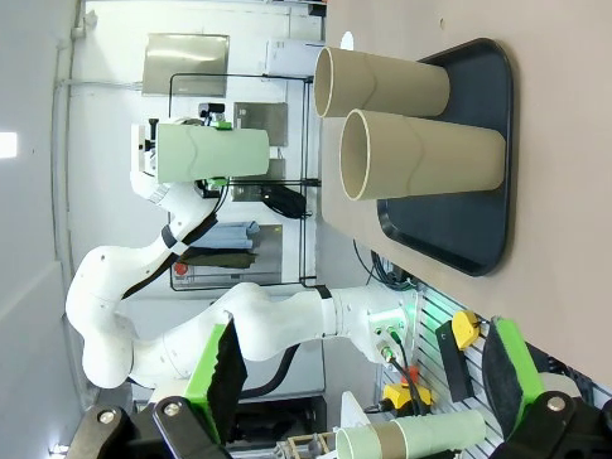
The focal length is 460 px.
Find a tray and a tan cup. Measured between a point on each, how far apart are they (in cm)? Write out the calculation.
Tray: at (459, 230), depth: about 54.4 cm
Tan cup: at (395, 156), depth: about 39.8 cm
Difference across the image: about 11.6 cm
Depth difference = 54.4 - 39.8 = 14.6 cm
Straight-line distance = sqrt(difference across the image^2 + depth difference^2) = sqrt(11.6^2 + 14.6^2) = 18.6 cm
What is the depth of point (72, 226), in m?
3.679
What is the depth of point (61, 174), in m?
3.454
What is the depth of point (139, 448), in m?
0.080
